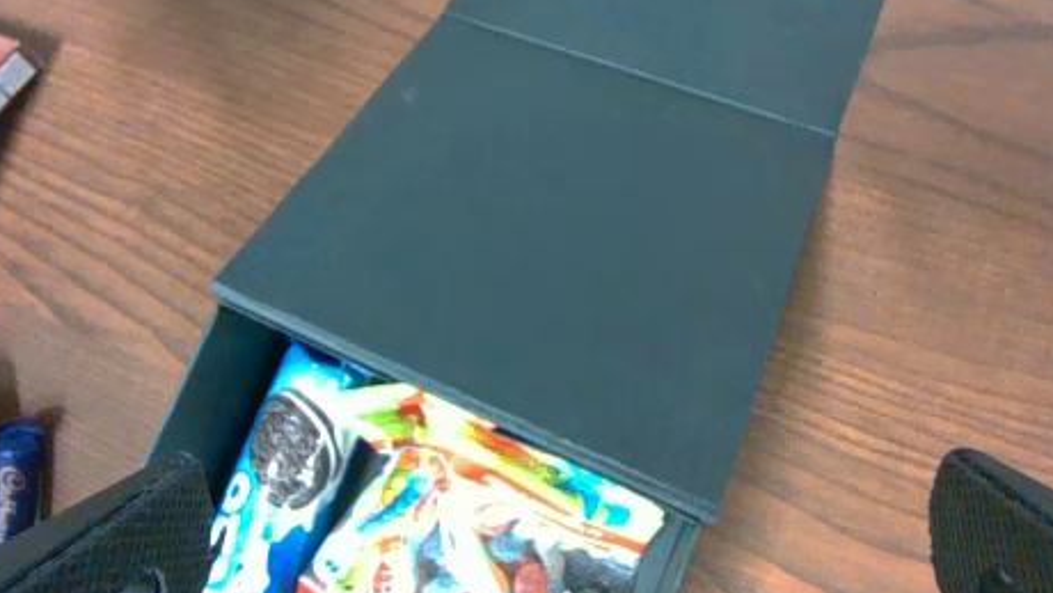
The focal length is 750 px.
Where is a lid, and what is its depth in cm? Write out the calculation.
Location: (532, 241)
Edge pixels: (361, 111), (800, 258)
Apparent size = √((800 − 361)² + (258 − 111)²) = 463 px
Actual size ≈ 20.0 cm
Depth = focal length × actual size / apparent size = 750 × 20.0 / 463 = 32.4 cm
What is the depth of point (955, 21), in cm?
33.7
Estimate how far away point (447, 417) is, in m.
0.309
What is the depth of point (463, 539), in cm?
30.0
